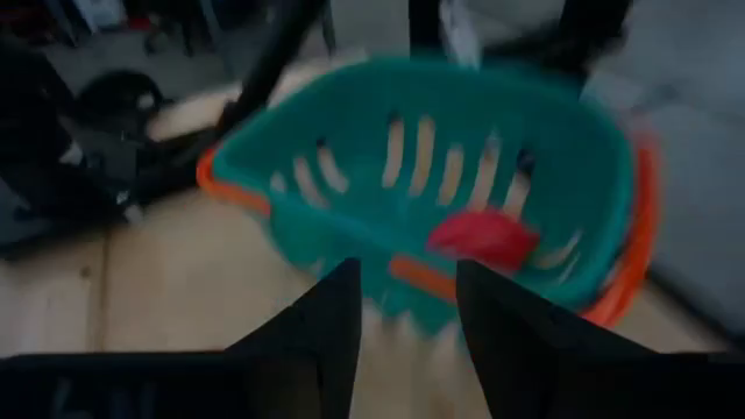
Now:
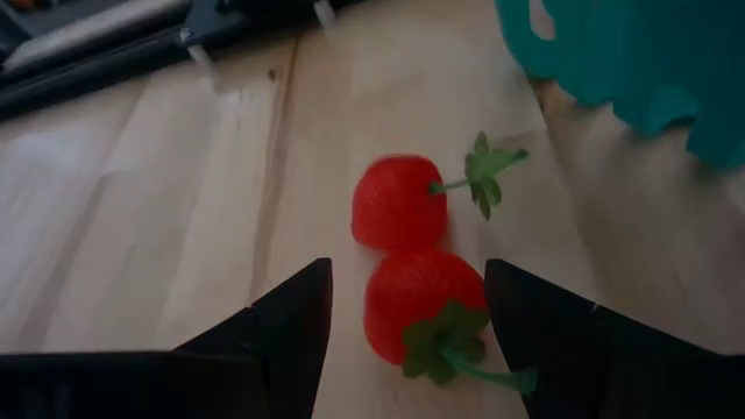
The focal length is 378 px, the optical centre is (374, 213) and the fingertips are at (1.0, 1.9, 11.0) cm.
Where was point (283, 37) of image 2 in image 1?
[91, 232]
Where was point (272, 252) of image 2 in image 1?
out of view
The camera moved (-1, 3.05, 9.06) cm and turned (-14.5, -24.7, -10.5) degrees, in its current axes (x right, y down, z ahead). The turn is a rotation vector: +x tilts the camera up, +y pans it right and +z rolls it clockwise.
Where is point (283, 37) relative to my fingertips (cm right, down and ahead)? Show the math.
Same point in image 1: (91, 232)
Lens distortion: small
Corrected for the turn = (91, 232) rotated by (14.5, 24.7, 10.5) degrees = (297, 109)
Disparity in y = 109 - 37 = 72 px
Pixels from centre = 109 - 213 = -104 px
Depth = (focal length * move down - pixels from centre * move ahead) / disparity = (378 * 3.05 - (-104) * 9.06) / 72 = (1152.9 - (-942.24)) / 72 = 2095.14 / 72 = 29.1 cm
Right of the camera ~ -7.1 cm
Down from the camera ~ -13.6 cm
From the fingertips = (right, down, depth) - fingertips = (-7.1, -13.6, 29.1) - (1.0, 1.9, 11.0) = (-8.1, -15.5, 18.1) cm
Would the fingertips close on that exact spot? no
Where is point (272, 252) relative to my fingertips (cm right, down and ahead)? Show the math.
Same point in image 1: out of view, so can't triangulate
Depth by eye ~ 17.6 cm
Right of the camera = (x - centre x) * depth / focal length = (272 - 374) * 17.6 / 378 = -4.7 cm
Down from the camera = (y - centre y) * depth / focal length = (252 - 213) * 17.6 / 378 = 1.8 cm
From the fingertips = (right, down, depth) - fingertips = (-4.7, 1.8, 17.6) - (1.0, 1.9, 11.0) = (-5.7, -0.1, 6.6) cm
Would the fingertips close on that exact spot? no
